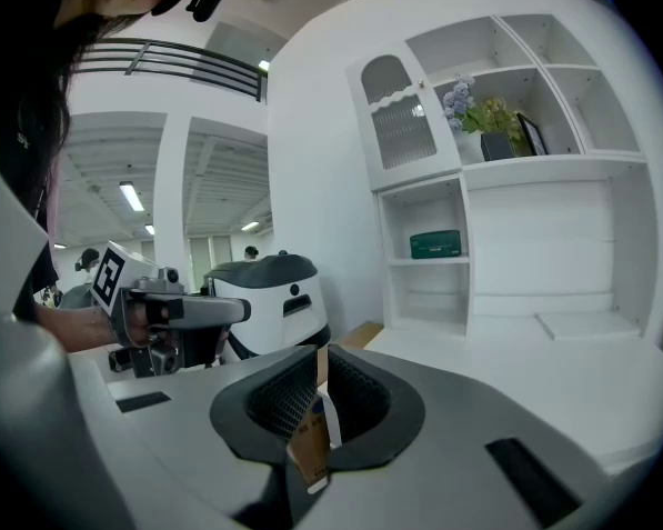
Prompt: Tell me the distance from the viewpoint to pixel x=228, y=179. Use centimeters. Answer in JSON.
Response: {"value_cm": 257.2}

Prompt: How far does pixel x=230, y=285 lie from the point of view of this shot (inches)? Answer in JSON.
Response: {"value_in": 26.4}

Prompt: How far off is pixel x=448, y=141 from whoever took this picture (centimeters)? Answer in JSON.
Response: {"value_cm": 36.5}

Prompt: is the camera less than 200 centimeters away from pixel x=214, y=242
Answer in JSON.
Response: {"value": false}

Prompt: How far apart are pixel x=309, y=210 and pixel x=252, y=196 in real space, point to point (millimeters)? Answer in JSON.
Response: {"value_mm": 3143}

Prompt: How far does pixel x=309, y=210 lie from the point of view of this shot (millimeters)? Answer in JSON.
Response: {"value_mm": 1180}

